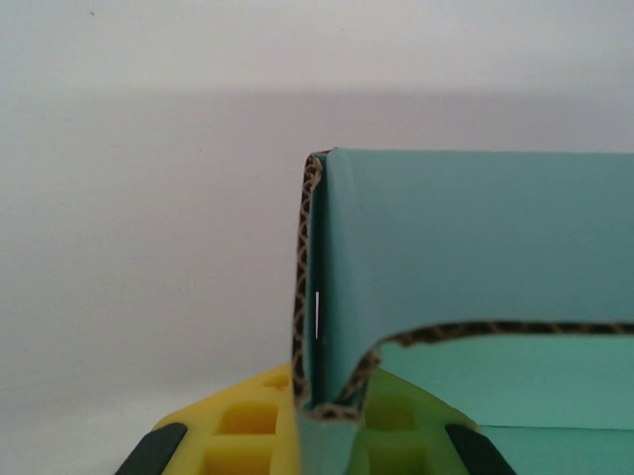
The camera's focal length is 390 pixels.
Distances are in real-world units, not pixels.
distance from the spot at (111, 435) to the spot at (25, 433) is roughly 29 mm
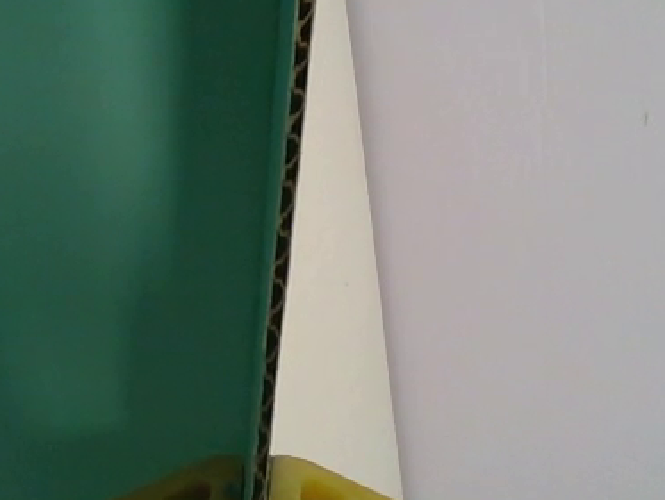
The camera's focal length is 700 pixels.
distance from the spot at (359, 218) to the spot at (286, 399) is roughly 168 mm
